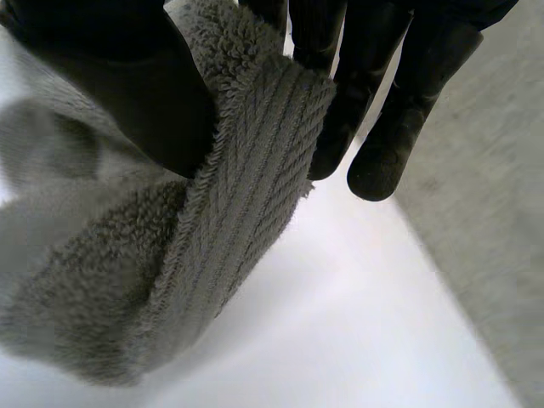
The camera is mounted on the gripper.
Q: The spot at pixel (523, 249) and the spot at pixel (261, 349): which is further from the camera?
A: spot at pixel (523, 249)
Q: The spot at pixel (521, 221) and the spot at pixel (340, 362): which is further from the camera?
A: spot at pixel (521, 221)
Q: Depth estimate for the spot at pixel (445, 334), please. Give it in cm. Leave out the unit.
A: 51.8
